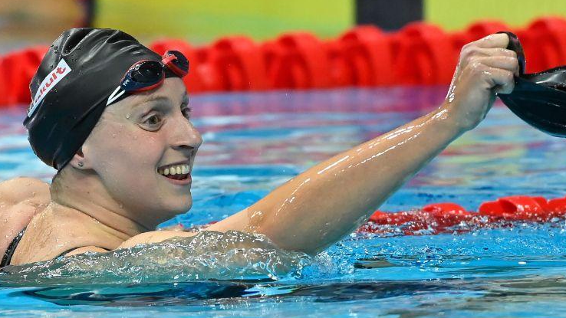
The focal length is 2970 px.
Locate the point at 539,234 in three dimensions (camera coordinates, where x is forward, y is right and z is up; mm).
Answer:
(8402, 727, -213)

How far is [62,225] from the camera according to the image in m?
7.04

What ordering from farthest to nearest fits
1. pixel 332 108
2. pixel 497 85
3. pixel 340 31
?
pixel 340 31
pixel 332 108
pixel 497 85

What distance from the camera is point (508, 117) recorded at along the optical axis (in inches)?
564

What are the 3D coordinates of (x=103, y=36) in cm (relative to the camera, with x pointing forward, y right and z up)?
(712, -43, 29)

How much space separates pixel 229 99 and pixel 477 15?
3.90 meters

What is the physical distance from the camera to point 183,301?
682cm

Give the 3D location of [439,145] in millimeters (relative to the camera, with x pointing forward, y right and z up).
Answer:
(6507, 344, 30)

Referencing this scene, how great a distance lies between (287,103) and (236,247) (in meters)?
8.98

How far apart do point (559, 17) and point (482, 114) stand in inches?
443

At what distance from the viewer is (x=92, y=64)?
6943 millimetres

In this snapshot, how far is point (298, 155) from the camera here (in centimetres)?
1195

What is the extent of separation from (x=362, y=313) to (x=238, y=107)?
352 inches

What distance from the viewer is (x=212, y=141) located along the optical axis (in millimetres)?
13109

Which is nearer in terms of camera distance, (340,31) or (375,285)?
(375,285)

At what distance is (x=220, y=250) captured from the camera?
6753mm

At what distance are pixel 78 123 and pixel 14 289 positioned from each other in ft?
1.45

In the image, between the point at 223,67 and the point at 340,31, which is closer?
the point at 223,67

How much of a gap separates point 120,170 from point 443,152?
17.8ft

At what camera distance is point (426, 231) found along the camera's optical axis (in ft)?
28.4

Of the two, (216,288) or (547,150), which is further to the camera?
(547,150)

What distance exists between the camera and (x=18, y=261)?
717cm

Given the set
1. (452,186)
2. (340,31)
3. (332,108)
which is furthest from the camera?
(340,31)
